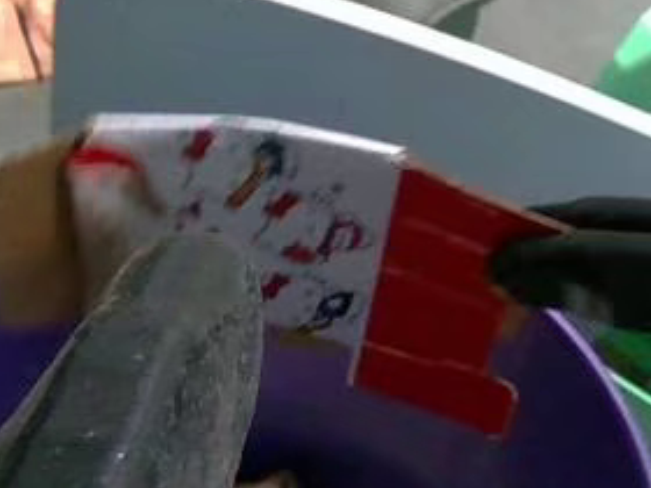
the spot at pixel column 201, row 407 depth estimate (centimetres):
7.6
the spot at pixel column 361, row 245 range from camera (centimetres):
31.1
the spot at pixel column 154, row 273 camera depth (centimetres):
8.8
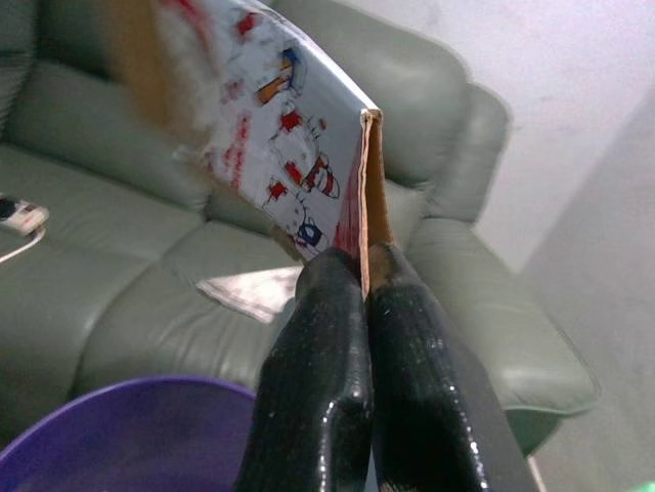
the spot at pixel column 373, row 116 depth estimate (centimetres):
9.1
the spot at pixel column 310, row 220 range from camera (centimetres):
14.8
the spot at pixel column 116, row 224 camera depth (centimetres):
87.3
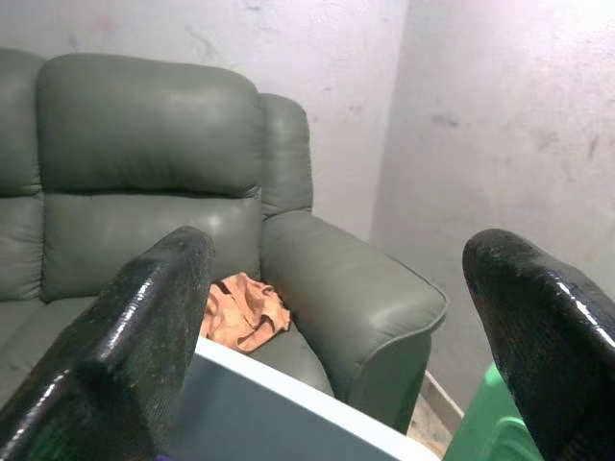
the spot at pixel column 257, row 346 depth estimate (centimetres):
78.0
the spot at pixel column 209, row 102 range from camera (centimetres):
101.0
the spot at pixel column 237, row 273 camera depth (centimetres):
100.9
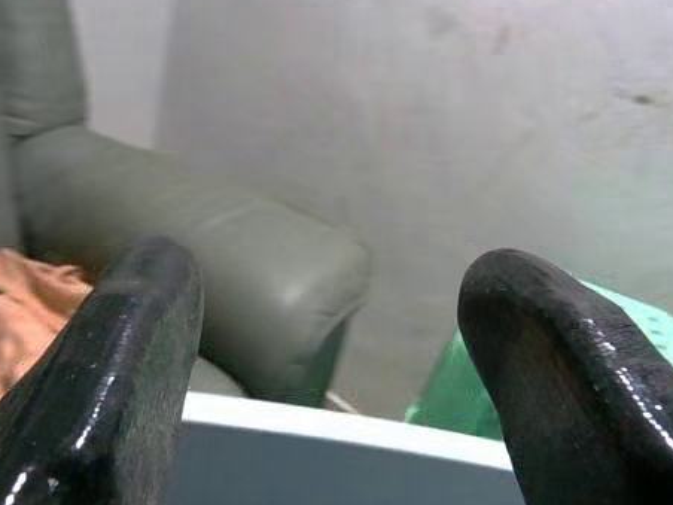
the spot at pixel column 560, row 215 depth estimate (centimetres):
96.4
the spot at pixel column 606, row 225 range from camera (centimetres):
93.3
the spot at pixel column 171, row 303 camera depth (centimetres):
7.6
